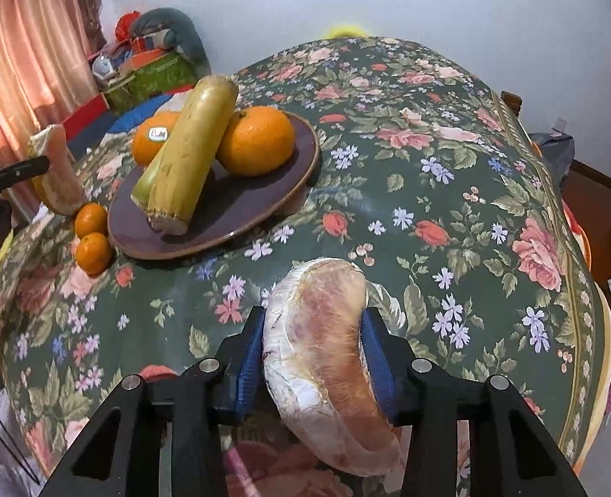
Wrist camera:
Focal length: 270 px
pixel 300,362 depth (from camera) (cm)	8.8
pixel 395,101 depth value (cm)	28.7
true distance pixel 331,303 to pixel 395,101 (cm)	29.1
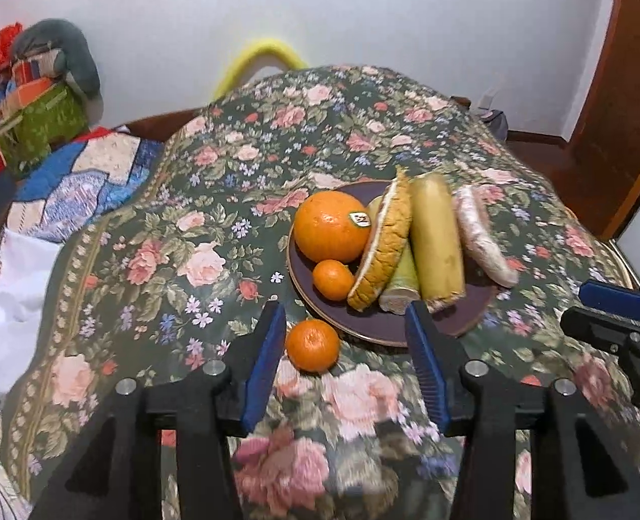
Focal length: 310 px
pixel 409,165 depth (from camera) (cm)	39.8
pixel 130,118 depth value (cm)	127.7
true distance pixel 508,58 to pixel 546,33 (cm)	36.7
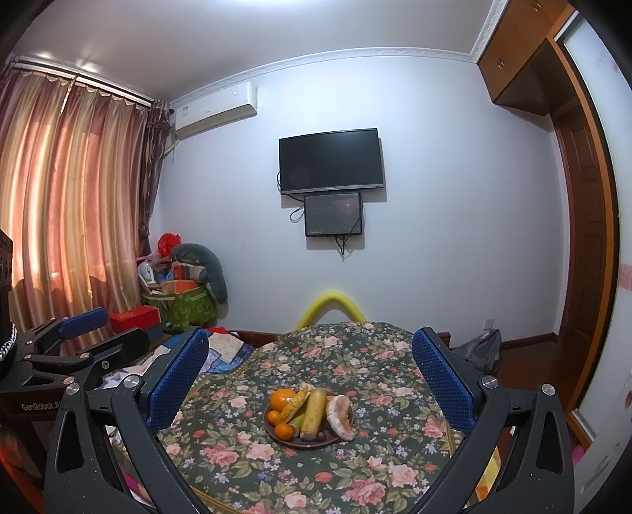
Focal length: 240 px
pixel 364,178 depth (from camera) (cm)	154.6
pixel 126,320 depth value (cm)	96.4
true distance pixel 181,178 to pixel 266,399 (cm)	215.1
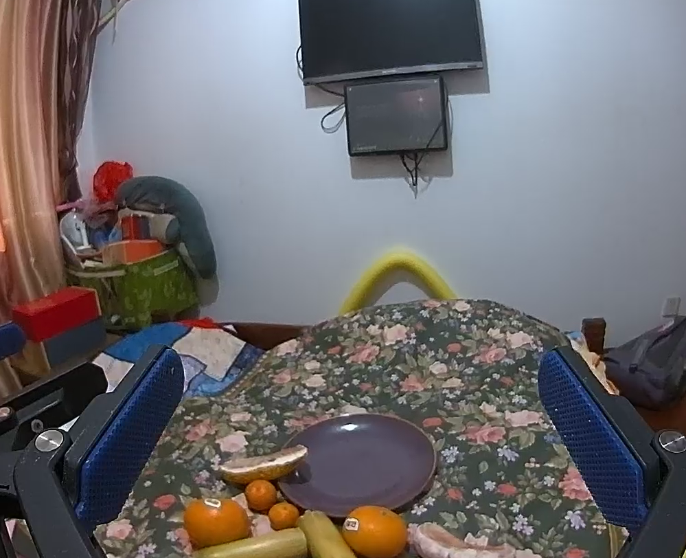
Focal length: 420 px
pixel 110,238 depth (from camera) (cm)	174.8
pixel 349,226 depth value (cm)	178.5
true distance pixel 507,372 to pixel 349,226 (cm)	118.0
